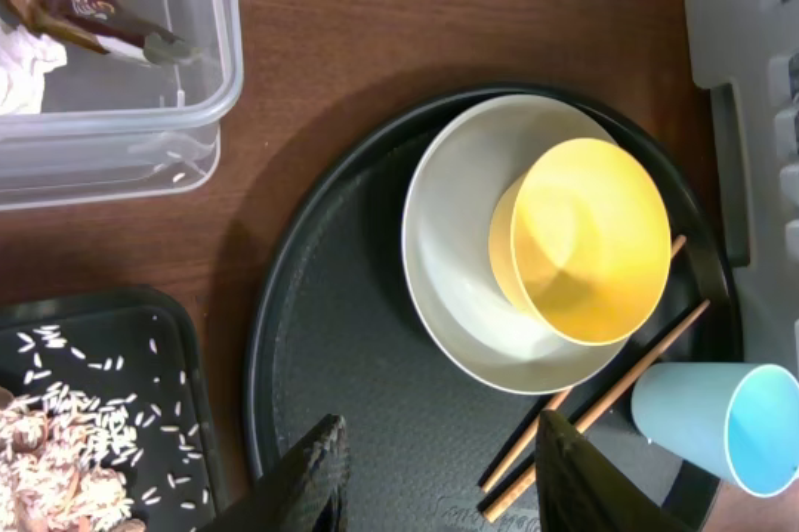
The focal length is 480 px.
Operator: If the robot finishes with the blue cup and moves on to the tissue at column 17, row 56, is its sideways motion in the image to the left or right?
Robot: left
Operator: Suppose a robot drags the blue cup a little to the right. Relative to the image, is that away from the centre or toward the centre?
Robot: away from the centre
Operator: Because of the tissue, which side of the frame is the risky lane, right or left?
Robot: left
